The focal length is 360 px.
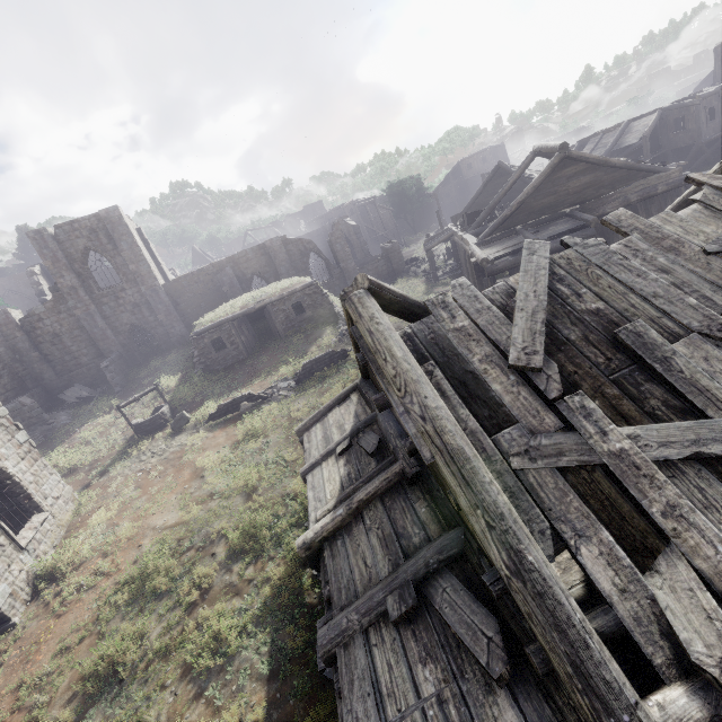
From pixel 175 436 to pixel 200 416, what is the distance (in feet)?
4.76

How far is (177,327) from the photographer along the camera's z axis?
28672 mm

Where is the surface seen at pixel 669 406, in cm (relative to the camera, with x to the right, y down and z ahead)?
(334, 49, 390)

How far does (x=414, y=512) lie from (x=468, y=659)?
205 cm

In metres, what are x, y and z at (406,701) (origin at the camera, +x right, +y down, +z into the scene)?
(0.47, 3.49, 3.71)

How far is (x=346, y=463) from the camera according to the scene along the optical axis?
7.77 meters

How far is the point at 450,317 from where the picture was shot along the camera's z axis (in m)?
5.22

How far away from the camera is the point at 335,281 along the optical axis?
107 feet

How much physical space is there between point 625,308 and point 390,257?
3041cm

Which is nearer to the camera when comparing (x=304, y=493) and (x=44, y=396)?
(x=304, y=493)

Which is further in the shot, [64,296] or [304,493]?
[64,296]

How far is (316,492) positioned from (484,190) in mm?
29342

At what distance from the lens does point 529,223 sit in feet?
56.5

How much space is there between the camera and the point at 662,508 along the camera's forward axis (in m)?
3.36

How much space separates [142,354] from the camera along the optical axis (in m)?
29.6

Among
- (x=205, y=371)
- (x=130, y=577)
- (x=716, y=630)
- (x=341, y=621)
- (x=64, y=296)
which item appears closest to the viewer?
(x=716, y=630)

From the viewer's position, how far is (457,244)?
85.2 ft

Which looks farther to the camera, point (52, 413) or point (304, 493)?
point (52, 413)

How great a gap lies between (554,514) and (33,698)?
12.2m

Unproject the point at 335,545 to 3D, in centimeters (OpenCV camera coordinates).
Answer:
(-43, 310, 606)

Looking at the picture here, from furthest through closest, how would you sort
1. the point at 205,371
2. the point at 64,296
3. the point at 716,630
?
the point at 64,296 > the point at 205,371 > the point at 716,630

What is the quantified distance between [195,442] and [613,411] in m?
16.8

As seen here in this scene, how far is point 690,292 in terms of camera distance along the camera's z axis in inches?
182
